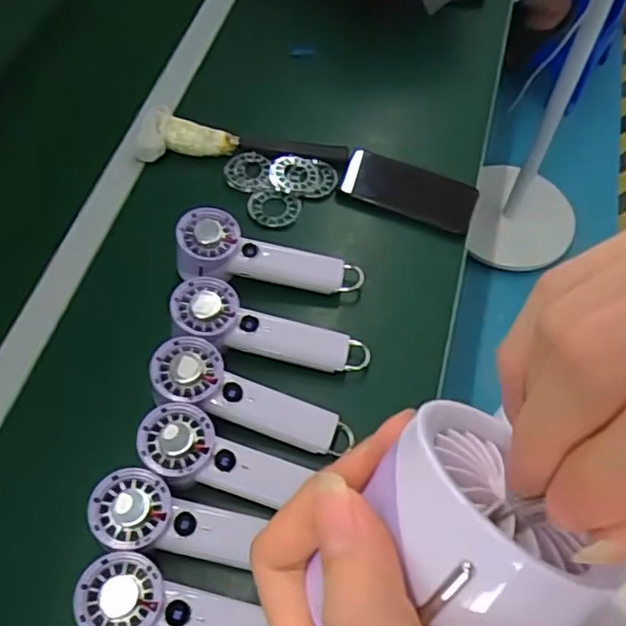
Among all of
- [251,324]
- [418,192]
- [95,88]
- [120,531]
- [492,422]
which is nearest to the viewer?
[492,422]

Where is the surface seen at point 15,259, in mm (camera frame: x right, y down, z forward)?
(-1091, -197, 2298)

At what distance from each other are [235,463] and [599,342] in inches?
18.14

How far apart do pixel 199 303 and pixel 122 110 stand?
170.8 centimetres

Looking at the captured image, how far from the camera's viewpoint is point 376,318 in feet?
2.275

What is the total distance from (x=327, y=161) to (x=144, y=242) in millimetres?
247

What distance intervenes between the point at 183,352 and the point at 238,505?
0.466 ft

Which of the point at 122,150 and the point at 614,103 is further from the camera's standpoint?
the point at 614,103

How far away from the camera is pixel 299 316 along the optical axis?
2.220 feet

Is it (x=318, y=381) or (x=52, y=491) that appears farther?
(x=52, y=491)

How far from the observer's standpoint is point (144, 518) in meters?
0.495

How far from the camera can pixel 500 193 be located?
5.736ft

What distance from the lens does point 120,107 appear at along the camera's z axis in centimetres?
206.3

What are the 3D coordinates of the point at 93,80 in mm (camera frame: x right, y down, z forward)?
(-676, -716, 1924)

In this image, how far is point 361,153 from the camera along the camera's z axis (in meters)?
0.736

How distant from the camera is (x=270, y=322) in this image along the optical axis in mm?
610

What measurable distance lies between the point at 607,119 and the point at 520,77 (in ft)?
2.143

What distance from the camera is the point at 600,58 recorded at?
2131mm

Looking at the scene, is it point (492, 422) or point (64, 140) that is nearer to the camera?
point (492, 422)

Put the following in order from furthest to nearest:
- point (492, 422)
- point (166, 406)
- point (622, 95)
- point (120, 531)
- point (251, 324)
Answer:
point (622, 95)
point (251, 324)
point (166, 406)
point (120, 531)
point (492, 422)

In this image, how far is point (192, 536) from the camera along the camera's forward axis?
0.510 metres

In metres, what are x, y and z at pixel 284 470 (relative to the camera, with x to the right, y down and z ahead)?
(-0.025, 0.139, 0.552)

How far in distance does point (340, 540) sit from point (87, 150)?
7.331ft
